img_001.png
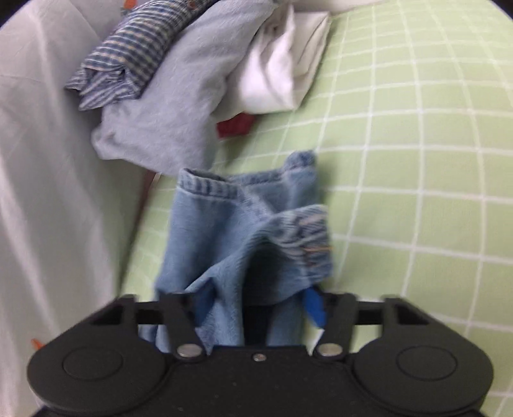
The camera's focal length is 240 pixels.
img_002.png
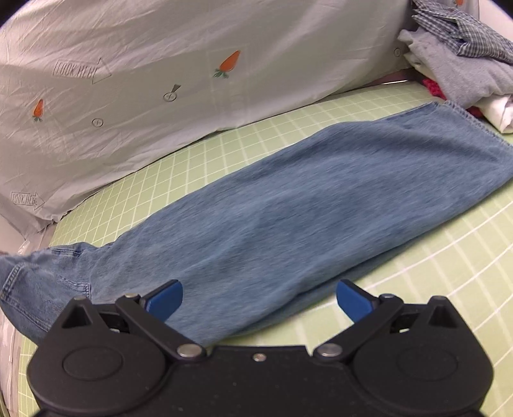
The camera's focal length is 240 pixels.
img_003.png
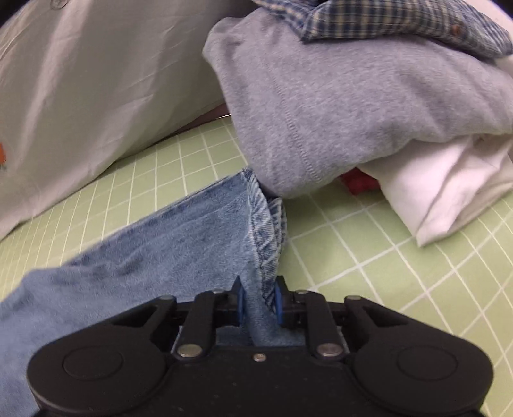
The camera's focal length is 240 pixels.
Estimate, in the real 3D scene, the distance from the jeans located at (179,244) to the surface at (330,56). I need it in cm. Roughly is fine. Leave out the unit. 18
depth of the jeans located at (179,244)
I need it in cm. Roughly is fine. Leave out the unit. 18
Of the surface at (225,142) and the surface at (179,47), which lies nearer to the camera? surface at (179,47)
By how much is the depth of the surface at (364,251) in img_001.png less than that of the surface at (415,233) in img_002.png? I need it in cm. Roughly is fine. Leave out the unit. 6
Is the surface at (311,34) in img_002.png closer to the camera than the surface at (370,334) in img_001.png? no
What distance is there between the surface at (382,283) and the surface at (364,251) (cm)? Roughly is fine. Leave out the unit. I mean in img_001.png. 3
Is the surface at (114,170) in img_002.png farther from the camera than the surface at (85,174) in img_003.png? yes
